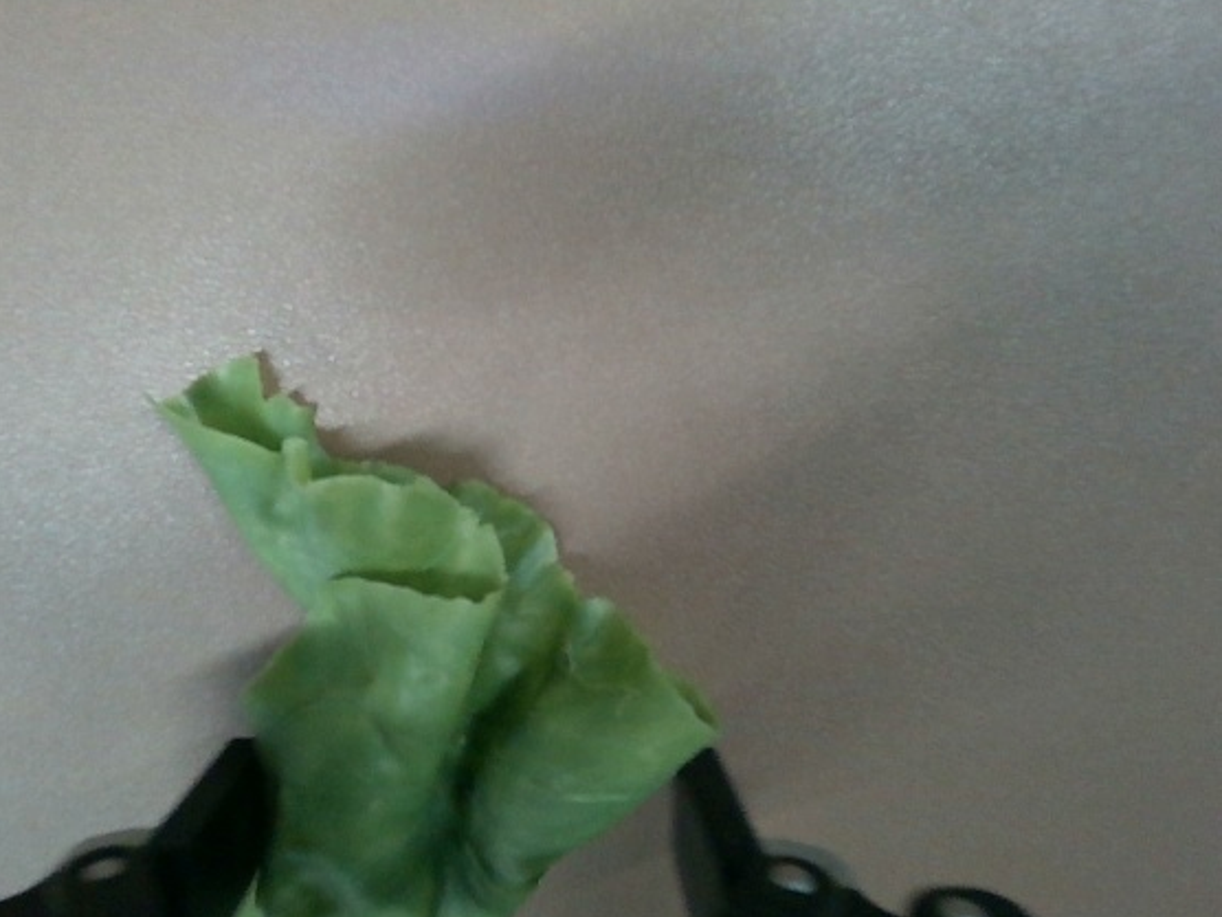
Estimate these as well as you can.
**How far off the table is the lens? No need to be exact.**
The camera is at 14 cm.

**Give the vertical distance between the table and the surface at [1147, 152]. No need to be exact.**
Its height is 0 cm.

